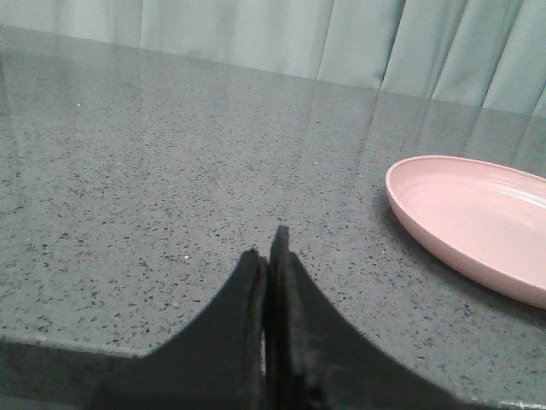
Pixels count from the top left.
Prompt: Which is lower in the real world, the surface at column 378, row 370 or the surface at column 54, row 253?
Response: The surface at column 54, row 253.

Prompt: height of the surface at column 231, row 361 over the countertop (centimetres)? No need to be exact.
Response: ~10 cm.

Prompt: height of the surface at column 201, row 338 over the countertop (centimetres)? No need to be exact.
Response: ~9 cm.

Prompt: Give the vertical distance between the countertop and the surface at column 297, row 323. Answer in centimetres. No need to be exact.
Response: ~9 cm.

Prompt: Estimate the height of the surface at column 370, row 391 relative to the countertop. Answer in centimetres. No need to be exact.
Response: ~10 cm.

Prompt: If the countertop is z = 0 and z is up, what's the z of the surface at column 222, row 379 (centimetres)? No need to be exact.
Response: ~10 cm.

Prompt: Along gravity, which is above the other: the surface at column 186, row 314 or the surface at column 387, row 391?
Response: The surface at column 387, row 391.

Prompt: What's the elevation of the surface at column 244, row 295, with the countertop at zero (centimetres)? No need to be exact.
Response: ~9 cm.

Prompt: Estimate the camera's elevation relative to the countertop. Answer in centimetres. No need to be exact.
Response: ~15 cm.

